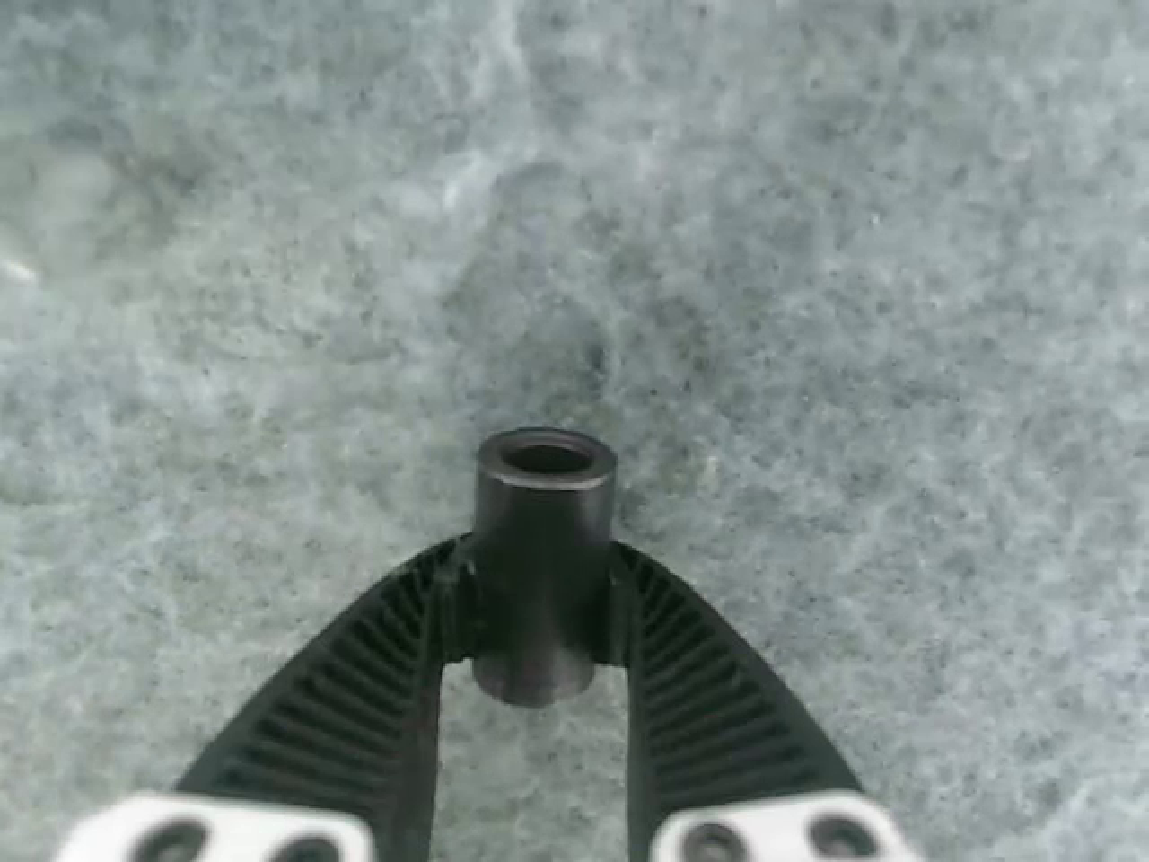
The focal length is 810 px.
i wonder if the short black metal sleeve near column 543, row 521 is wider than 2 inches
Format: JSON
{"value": false}
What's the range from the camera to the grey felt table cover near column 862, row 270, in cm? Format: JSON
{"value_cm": 12.6}
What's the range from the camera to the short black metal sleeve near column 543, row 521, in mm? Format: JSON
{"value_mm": 103}
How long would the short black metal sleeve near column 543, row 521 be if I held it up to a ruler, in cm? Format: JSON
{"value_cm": 3.8}
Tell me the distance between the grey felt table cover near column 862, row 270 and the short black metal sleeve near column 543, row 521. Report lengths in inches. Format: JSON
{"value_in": 2.5}
